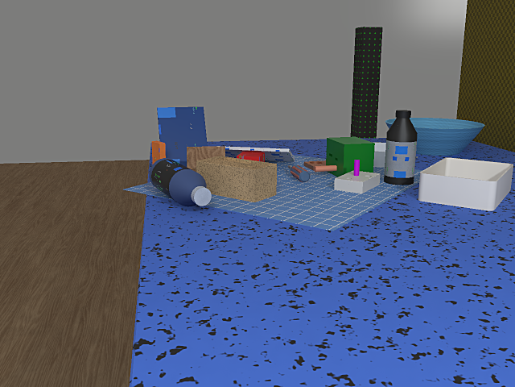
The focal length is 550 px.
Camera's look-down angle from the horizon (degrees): 14
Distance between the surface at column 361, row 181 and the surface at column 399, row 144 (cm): 12.1
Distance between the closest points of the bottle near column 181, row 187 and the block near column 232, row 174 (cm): 1.9
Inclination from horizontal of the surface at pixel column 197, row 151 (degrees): 90
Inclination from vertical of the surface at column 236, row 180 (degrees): 0
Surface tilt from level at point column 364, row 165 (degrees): 90
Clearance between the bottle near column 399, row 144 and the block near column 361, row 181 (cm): 2.0
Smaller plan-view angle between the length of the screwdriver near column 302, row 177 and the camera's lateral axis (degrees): 76
